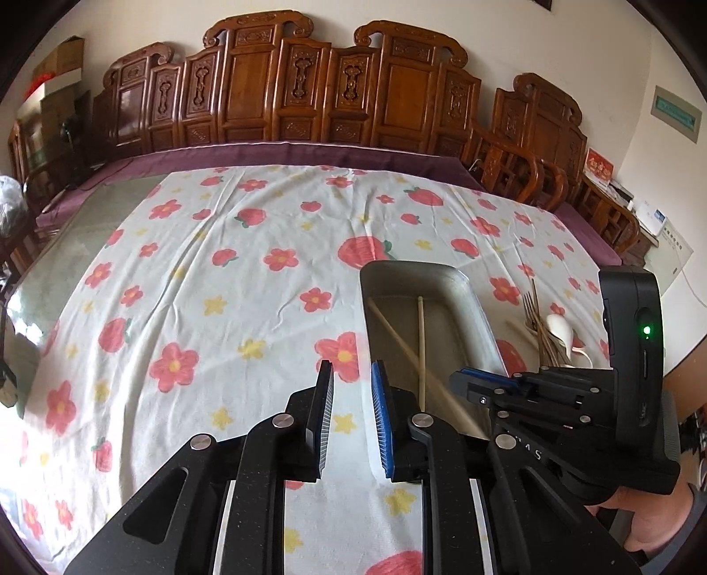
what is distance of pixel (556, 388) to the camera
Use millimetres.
144
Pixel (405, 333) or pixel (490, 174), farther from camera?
pixel (490, 174)
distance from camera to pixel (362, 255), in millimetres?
362
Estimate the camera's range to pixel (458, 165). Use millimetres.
1028
